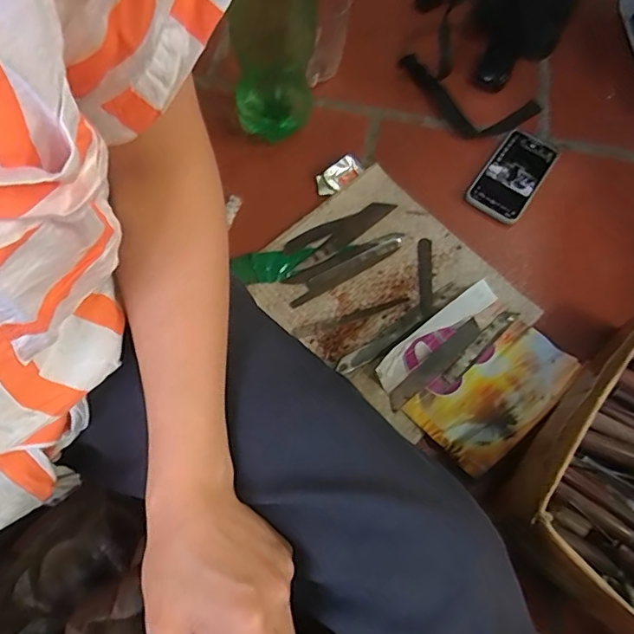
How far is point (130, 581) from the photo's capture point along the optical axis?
0.988 feet

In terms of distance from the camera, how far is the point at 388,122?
78.0cm

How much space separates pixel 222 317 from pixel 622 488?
443 mm

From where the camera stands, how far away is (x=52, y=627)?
0.320 metres

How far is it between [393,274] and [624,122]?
489mm

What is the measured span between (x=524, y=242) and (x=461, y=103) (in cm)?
25.8

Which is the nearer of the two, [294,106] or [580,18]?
[294,106]

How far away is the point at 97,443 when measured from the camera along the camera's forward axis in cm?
36.1

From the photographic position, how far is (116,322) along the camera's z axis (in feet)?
1.037

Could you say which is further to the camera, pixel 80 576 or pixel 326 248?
pixel 326 248

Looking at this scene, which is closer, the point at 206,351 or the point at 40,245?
the point at 40,245

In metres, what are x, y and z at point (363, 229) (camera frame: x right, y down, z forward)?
(0.062, -0.116, 0.691)

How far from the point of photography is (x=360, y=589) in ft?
0.968

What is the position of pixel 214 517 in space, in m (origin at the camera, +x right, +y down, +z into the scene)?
(-0.058, 0.114, 0.294)

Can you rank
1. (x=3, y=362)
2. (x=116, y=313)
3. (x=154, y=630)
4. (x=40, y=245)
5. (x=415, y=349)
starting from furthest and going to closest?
(x=415, y=349) > (x=116, y=313) > (x=154, y=630) > (x=3, y=362) > (x=40, y=245)

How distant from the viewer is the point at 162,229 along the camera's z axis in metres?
0.304

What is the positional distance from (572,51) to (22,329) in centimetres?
93.2

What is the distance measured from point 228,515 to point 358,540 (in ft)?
0.251

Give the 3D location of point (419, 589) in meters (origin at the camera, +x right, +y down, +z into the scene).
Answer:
(0.056, 0.149, 0.283)

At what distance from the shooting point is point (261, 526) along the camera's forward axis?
0.312 metres

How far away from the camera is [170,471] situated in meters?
0.300

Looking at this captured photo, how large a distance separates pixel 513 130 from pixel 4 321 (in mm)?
734

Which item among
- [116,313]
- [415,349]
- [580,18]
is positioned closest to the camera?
[116,313]
